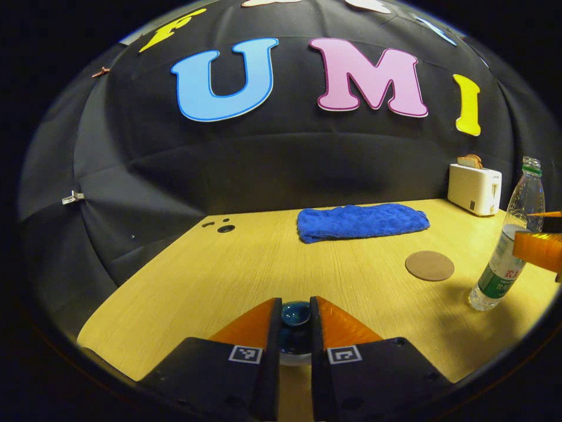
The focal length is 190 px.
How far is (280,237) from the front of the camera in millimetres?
443

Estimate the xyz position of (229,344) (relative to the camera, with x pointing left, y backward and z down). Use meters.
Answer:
(0.025, -0.063, 0.069)

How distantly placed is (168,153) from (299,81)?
1.516 ft

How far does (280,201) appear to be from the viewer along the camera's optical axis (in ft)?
1.952

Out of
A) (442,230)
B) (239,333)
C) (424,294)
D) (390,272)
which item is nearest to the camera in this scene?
(239,333)

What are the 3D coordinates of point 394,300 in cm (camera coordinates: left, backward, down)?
(-15.1, -18.9, 13.6)

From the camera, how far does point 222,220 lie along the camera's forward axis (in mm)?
615

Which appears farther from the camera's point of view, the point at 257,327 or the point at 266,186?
the point at 266,186

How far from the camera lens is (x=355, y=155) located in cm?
48.3

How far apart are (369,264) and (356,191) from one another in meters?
0.324

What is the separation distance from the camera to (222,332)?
7.8cm

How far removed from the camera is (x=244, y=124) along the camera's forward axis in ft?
1.497

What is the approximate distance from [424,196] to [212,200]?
0.752m

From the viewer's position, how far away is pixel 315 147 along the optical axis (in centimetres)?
48.2

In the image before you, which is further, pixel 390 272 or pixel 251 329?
pixel 390 272

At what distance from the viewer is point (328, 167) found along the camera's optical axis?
51.4cm

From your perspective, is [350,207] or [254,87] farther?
[350,207]

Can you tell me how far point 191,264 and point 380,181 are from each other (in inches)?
22.76

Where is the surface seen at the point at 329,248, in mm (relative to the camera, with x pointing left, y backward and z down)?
(-97, -362, 86)

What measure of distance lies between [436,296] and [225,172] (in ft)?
1.985

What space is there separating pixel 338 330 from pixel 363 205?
1.814ft

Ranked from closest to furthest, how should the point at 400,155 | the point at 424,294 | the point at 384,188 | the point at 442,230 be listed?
the point at 424,294 → the point at 442,230 → the point at 400,155 → the point at 384,188

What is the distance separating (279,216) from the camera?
582 millimetres
